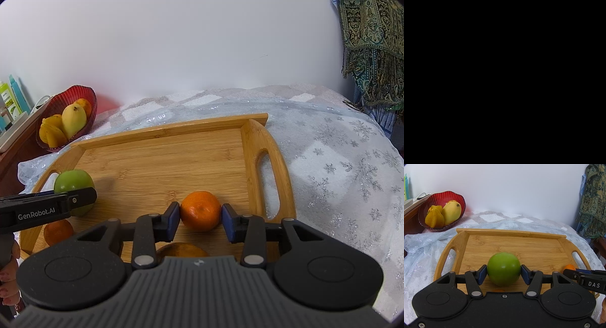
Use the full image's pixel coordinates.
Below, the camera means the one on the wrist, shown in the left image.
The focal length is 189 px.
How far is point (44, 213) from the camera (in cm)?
11.5
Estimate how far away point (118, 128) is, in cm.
38.4
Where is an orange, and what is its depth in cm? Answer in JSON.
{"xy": [201, 210], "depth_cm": 13.5}
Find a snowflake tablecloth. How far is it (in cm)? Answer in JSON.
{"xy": [341, 176], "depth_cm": 18.2}
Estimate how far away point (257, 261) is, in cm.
5.6
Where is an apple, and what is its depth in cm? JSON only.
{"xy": [73, 183], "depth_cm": 18.6}
